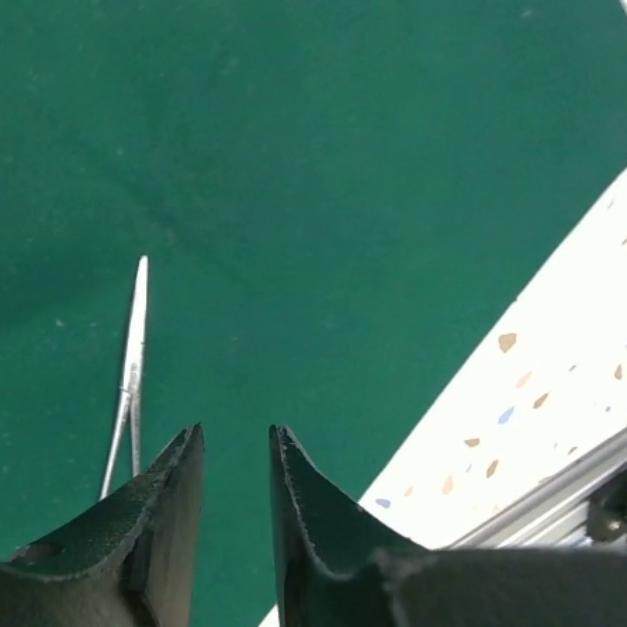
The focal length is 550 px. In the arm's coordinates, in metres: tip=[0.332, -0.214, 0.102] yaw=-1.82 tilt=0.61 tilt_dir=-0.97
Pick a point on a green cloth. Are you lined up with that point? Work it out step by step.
Green cloth: pixel (340, 176)
Spot straight below the gripper: (154, 325)
Gap right in the picture: about 0.084 m
Gap up in the picture: about 0.054 m
Picture right, in the arm's axes = (cos(yaw), sin(yaw)) = (cos(-1.82), sin(-1.82)) = (-0.247, -0.969)
Picture up, in the arm's axes = (-sin(yaw), cos(yaw)) = (0.969, -0.247)
Move = gap right * picture right + gap up * picture up = 0.084 * (-0.247, -0.969) + 0.054 * (0.969, -0.247) = (0.032, -0.095) m
Target = tip + move = (0.332, -0.214) + (0.032, -0.095) = (0.364, -0.309) m
Distance to move = sqrt(0.032^2 + (-0.095)^2) = 0.100 m
Lined up (within 0.02 m)? 0.100 >= 0.02, so no
